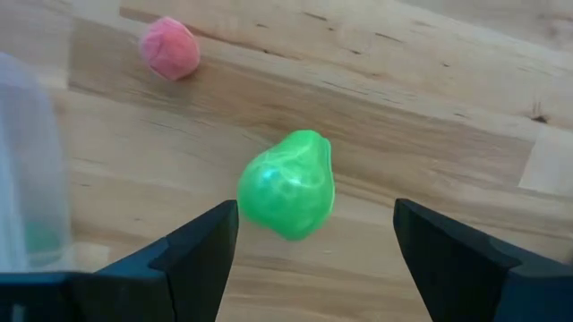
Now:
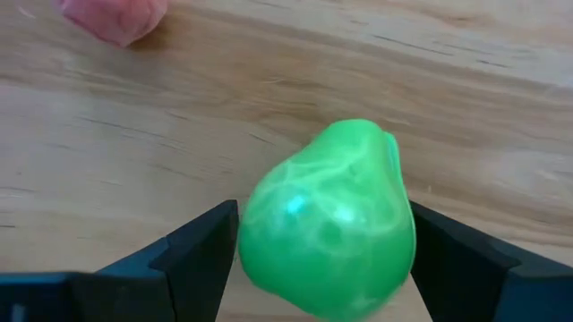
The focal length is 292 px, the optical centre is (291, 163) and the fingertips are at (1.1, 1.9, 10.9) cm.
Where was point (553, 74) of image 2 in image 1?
[429, 110]
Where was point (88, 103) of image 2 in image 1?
[145, 110]
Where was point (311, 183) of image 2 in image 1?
[278, 162]
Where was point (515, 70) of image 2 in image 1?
[406, 106]
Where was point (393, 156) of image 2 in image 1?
[327, 152]
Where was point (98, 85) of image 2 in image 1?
[152, 100]
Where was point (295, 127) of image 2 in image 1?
[270, 132]
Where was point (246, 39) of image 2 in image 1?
[245, 79]
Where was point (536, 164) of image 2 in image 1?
[421, 163]
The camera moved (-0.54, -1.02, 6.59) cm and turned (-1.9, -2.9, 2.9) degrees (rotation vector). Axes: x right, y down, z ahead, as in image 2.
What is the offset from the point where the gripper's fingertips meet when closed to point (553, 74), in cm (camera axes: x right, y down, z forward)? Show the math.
In image 1: (429, 110)
Lens distortion: small
With the camera's turn undone = (429, 110) rotated by (1.9, 2.9, -2.9) degrees = (445, 91)
Shift in x = 445 - 553 = -108 px
Pixels from centre = 445 - 291 = 154 px
Depth = (focal length * move right - pixels from centre * move ahead) / shift = (292 * (-0.54) - 154 * 6.59) / (-108) = (-157.68 - 1014.86) / (-108) = -1172.54 / (-108) = 10.9 cm
Right of the camera = (x - centre x) * depth / focal length = (553 - 291) * 10.9 / 292 = 9.8 cm
Down from the camera = (y - centre y) * depth / focal length = (74 - 163) * 10.9 / 292 = -3.3 cm
From the fingertips = (right, down, depth) - fingertips = (9.8, -3.3, 10.9) - (1.1, 1.9, 10.9) = (8.7, -5.2, 0.0) cm
Between the fingers? no
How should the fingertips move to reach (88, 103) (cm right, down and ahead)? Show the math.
In image 1: (145, 110)
Lens distortion: small
With the camera's turn undone = (145, 110) rotated by (1.9, 2.9, -2.9) degrees = (160, 108)
Shift in x = 160 - 88 = 72 px
Pixels from centre = 160 - 291 = -131 px
Depth = (focal length * move right - pixels from centre * move ahead) / shift = (292 * (-0.54) - (-131) * 6.59) / 72 = (-157.68 - (-863.29)) / 72 = 705.61 / 72 = 9.8 cm
Right of the camera = (x - centre x) * depth / focal length = (88 - 291) * 9.8 / 292 = -6.8 cm
Down from the camera = (y - centre y) * depth / focal length = (103 - 163) * 9.8 / 292 = -2.0 cm
From the fingertips = (right, down, depth) - fingertips = (-6.8, -2.0, 9.8) - (1.1, 1.9, 10.9) = (-7.9, -3.9, -1.1) cm
Between the fingers? no
